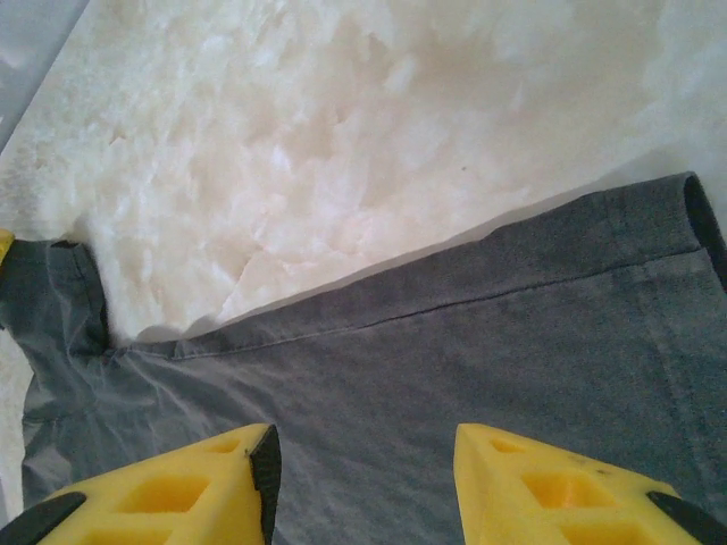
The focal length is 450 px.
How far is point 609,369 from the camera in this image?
153 mm

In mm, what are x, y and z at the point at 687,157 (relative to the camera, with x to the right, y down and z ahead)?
(100, -37, 136)

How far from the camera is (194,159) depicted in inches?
11.23

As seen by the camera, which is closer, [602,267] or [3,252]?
[602,267]

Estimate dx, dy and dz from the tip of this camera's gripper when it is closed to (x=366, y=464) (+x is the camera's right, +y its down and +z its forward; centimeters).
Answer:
(0.1, 5.8, 12.8)

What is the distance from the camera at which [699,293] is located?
5.33 inches

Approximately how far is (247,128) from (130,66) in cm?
14.4

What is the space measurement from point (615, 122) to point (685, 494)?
0.405ft

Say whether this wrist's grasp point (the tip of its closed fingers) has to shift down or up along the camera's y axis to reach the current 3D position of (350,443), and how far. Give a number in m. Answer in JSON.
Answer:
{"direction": "down", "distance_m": 0.049}

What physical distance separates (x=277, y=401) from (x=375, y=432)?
68mm

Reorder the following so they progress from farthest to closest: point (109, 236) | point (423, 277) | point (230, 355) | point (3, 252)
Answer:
point (3, 252) > point (109, 236) > point (230, 355) > point (423, 277)

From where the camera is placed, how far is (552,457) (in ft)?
0.24

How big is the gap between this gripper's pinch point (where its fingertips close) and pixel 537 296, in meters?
0.10

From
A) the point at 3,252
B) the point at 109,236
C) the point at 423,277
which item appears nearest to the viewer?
the point at 423,277

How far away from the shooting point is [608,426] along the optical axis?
15.5 centimetres

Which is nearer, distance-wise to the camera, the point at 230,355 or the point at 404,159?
the point at 404,159

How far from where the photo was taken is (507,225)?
0.559 ft

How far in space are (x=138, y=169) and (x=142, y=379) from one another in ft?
0.52

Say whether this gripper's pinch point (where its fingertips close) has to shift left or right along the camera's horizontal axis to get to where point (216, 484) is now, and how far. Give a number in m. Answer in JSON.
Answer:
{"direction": "left", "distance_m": 0.023}

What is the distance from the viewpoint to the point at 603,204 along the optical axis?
14.8 centimetres

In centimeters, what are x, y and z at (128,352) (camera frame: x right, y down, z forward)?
(-18.1, 5.8, 34.3)

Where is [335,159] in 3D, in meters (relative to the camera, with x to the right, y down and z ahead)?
(-0.014, -0.057, 0.217)

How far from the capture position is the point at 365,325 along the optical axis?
215 millimetres

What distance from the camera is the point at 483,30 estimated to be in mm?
170

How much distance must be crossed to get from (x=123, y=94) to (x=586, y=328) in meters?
0.35

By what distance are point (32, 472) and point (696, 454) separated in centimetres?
62.4
